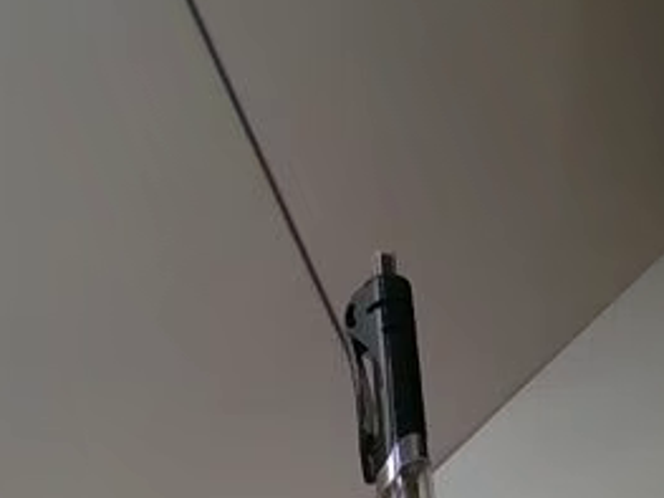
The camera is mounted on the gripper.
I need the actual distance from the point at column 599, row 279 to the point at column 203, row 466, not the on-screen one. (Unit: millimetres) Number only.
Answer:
350
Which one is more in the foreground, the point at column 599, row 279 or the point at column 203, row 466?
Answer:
point at column 203, row 466
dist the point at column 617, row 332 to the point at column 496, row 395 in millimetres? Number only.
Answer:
100
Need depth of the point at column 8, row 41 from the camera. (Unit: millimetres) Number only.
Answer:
480
